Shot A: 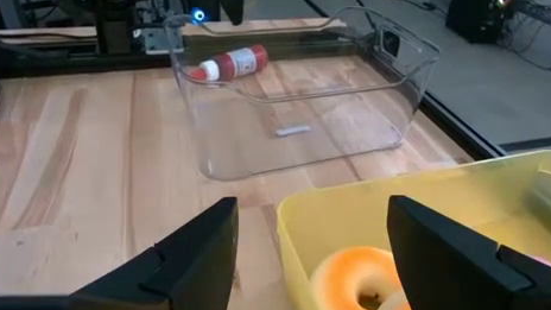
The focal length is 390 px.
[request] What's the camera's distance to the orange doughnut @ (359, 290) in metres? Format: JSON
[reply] {"value_m": 0.25}
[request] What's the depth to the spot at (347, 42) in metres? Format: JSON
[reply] {"value_m": 0.63}
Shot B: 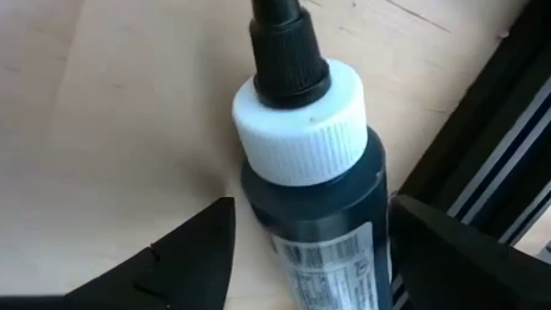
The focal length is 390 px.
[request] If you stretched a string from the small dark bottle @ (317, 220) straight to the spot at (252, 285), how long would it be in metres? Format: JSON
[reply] {"value_m": 0.07}
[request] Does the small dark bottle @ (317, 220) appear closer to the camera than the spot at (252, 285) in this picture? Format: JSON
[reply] {"value": true}
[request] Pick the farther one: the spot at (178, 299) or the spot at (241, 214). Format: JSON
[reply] {"value": "spot at (241, 214)"}
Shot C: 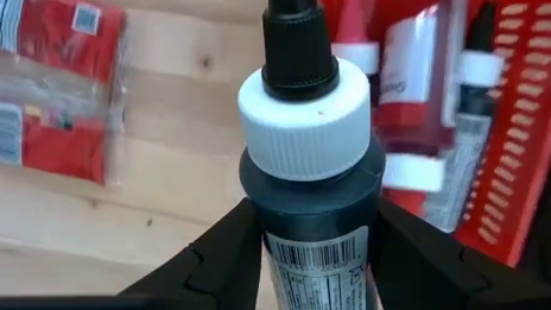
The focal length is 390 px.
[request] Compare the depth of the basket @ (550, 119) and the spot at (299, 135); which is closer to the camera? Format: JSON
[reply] {"value": "spot at (299, 135)"}
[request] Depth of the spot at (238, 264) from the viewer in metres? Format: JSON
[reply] {"value_m": 0.07}
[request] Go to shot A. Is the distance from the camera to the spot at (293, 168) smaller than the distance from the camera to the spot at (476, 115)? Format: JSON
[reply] {"value": true}
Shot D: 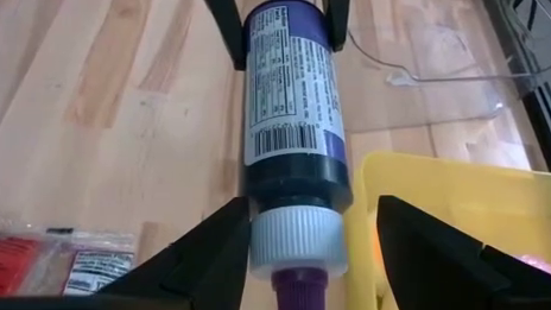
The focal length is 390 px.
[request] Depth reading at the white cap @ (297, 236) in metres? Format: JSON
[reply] {"value_m": 0.09}
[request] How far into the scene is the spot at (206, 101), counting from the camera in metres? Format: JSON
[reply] {"value_m": 0.37}
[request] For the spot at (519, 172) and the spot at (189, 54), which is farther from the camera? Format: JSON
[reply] {"value": "spot at (189, 54)"}
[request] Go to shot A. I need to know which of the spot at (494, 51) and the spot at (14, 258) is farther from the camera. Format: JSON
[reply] {"value": "spot at (494, 51)"}
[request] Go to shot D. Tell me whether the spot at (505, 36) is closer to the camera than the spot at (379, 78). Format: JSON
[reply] {"value": false}
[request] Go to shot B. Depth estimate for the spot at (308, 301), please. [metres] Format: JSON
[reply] {"value_m": 0.10}
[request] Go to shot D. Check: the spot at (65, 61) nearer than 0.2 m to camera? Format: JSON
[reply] {"value": false}
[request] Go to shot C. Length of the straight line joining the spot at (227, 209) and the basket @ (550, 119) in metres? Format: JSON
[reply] {"value_m": 0.18}
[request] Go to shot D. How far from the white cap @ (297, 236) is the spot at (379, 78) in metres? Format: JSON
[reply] {"value_m": 0.37}
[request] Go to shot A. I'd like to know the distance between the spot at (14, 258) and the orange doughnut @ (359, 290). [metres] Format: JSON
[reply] {"value_m": 0.25}
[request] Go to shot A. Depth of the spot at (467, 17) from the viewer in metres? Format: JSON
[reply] {"value_m": 3.04}
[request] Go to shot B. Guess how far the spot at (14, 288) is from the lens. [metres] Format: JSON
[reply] {"value_m": 0.10}
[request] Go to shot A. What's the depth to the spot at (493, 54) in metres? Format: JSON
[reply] {"value_m": 2.97}
